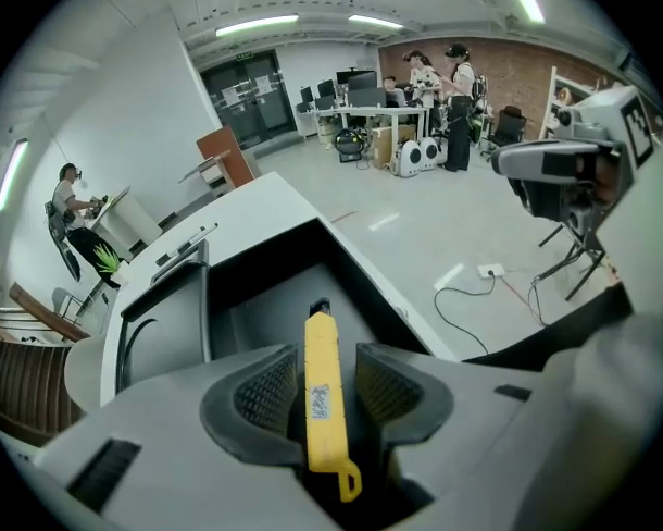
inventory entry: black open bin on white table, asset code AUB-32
Distance, the open black box located at (262, 278) to point (480, 255)? Answer in a sentence.
A straight line from the open black box located at (262, 278) to point (480, 255) would be 1.519m long.
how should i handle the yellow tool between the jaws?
hold it by its yellow body and keep fingers away from the dark tip in case it's sharp.
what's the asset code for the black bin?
the asset code for the black bin is AUB-32.
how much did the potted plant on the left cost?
i can't tell what the plant cost from a photo.
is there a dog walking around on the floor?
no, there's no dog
